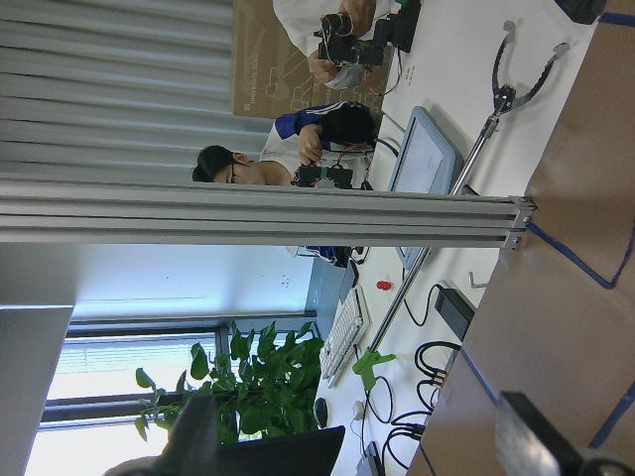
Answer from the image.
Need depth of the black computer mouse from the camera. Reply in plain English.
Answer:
Close to 166.3 cm.
